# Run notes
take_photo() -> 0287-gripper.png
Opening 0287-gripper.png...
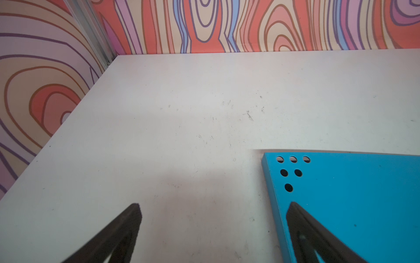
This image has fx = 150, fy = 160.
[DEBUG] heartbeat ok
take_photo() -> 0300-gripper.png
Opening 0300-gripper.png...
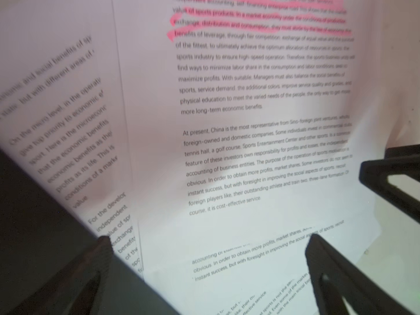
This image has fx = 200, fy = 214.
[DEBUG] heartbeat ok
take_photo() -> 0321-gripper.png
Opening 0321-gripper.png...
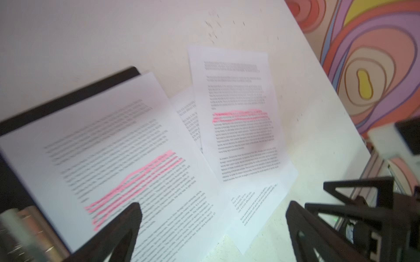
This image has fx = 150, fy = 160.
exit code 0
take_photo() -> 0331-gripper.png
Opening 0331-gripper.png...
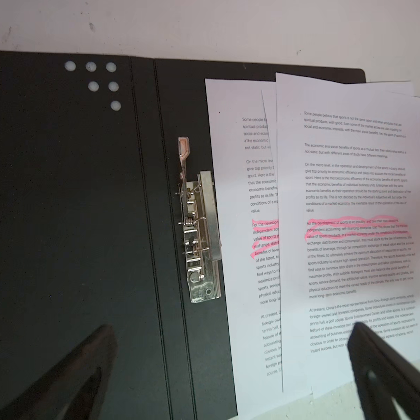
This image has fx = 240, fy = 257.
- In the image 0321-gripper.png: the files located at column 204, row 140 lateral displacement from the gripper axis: Left by 0.3 inches.
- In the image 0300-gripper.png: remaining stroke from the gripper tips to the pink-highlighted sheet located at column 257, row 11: 3.7 inches.
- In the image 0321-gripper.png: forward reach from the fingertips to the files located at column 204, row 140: 7.1 inches.
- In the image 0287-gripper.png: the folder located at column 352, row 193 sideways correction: Right by 5.6 inches.
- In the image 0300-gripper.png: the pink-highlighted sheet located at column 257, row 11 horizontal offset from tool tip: Right by 1.5 inches.
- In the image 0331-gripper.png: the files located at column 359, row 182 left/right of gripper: Right.
